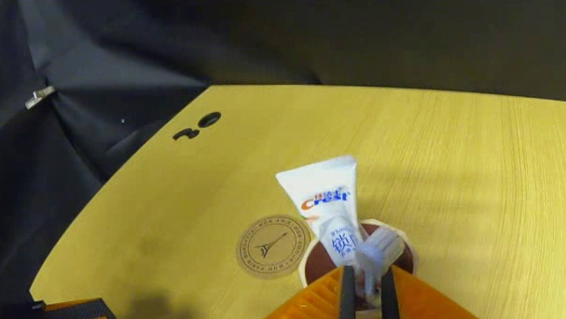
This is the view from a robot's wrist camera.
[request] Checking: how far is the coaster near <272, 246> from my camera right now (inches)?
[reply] 12.5 in, roughly.
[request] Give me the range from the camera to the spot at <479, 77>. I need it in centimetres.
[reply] About 33.4 cm.
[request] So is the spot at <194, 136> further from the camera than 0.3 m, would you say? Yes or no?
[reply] Yes
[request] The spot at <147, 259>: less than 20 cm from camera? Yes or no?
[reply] No
